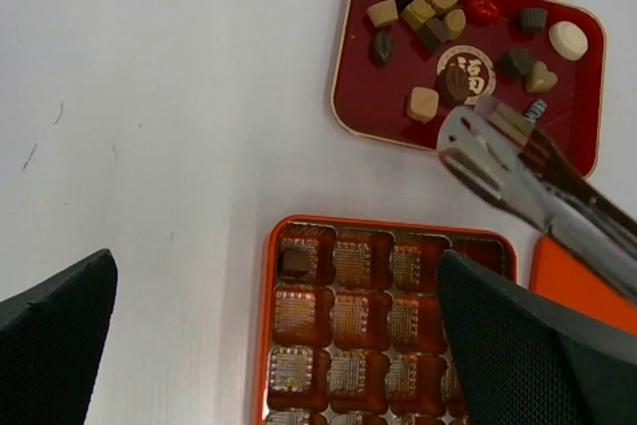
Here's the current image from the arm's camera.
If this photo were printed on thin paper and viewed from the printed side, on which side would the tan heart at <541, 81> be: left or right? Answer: right
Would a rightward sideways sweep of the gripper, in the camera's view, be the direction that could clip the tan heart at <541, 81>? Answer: yes
